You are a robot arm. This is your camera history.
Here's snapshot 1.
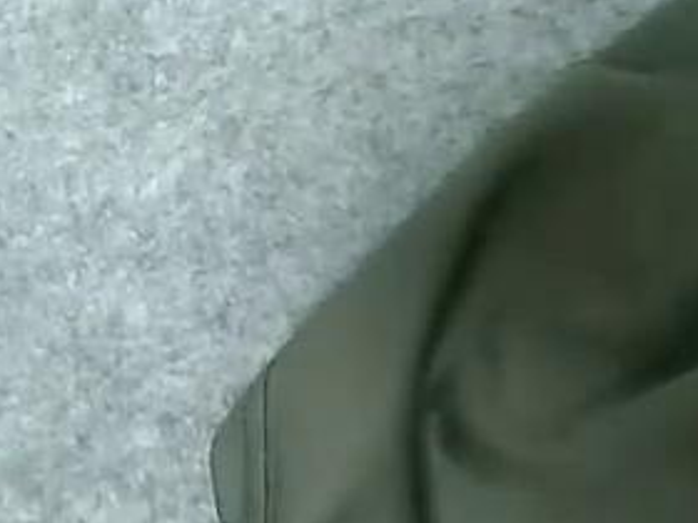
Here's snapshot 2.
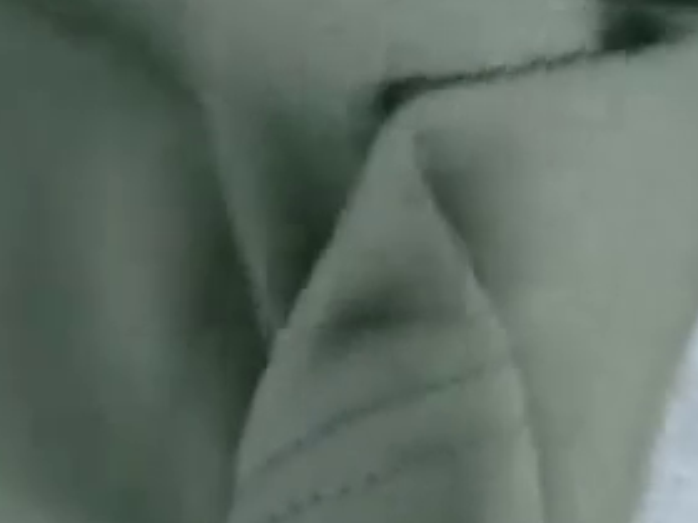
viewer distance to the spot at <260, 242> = 5.4 inches
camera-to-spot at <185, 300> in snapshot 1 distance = 9.5 inches
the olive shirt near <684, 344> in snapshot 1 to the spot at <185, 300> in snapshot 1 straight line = 4.1 inches
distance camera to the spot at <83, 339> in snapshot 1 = 9.6 inches
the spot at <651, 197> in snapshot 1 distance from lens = 9.0 inches
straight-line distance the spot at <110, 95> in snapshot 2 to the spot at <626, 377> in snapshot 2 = 2.8 inches
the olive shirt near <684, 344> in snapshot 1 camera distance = 8.7 inches
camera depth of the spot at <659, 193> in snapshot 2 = 5.1 inches
